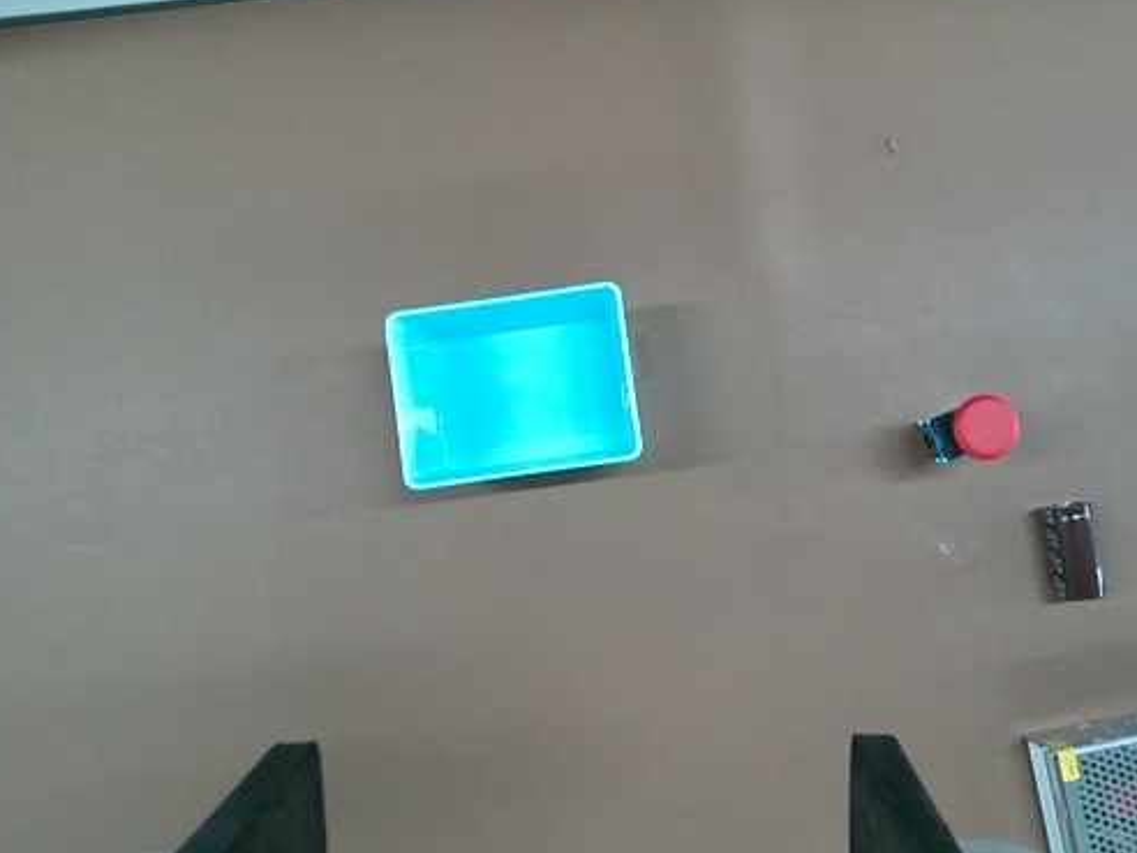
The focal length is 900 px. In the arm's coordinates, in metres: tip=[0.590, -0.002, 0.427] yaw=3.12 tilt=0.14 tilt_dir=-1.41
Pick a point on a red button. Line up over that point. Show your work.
Red button: pixel (987, 421)
Where the gripper would land: (651, 546)
Gap right in the picture: about 0.200 m
Gap up in the picture: about 0.075 m
Picture right, in the arm's axes = (cos(yaw), sin(yaw)) = (cos(3.12), sin(3.12)) = (-1.000, 0.022)
Picture up, in the arm's axes = (-sin(yaw), cos(yaw)) = (-0.022, -1.000)
Move = gap right * picture right + gap up * picture up = 0.200 * (-1.000, 0.022) + 0.075 * (-0.022, -1.000) = (-0.202, -0.071) m
Goal = tip + move = (0.590, -0.002) + (-0.202, -0.071) = (0.388, -0.073) m
Distance to move = sqrt((-0.202)^2 + (-0.071)^2) = 0.214 m
Lined up before the move (within 0.02 m)? 0.214 >= 0.02, so no
